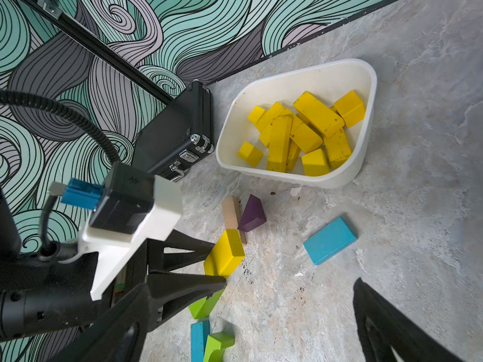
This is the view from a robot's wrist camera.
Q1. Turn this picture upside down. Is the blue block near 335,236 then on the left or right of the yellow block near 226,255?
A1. left

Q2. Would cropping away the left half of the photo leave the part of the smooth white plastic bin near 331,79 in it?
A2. yes

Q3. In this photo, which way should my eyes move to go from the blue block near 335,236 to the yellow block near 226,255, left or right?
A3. left

